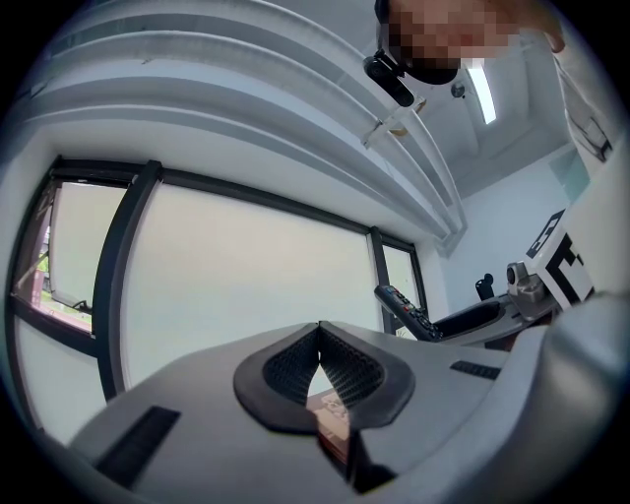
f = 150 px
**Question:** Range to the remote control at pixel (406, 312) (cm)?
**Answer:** Around 14.7 cm.

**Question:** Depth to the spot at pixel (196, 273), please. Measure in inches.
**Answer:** Close to 22.2 in.

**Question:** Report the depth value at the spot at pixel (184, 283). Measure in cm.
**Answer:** Maybe 52.2 cm.

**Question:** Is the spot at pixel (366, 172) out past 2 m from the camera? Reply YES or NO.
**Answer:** NO.

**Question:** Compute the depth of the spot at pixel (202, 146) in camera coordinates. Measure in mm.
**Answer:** It's about 484 mm away.

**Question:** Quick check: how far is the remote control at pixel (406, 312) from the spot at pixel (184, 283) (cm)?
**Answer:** Straight line: 77.3 cm.

